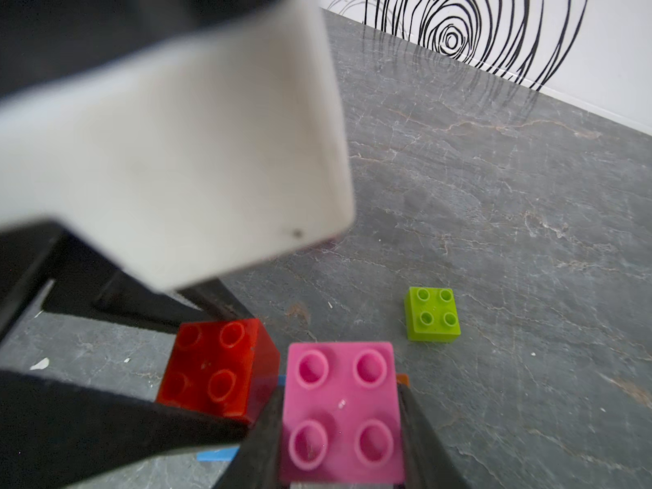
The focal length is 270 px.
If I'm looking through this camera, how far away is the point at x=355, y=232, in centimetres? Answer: 24.9 centimetres
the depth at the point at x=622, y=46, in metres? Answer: 0.301 metres
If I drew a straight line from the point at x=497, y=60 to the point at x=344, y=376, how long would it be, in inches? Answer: 19.2 inches
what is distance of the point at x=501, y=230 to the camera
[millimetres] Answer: 247 millimetres
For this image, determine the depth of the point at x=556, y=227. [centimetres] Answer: 24.8 centimetres
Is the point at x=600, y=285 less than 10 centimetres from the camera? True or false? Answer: False
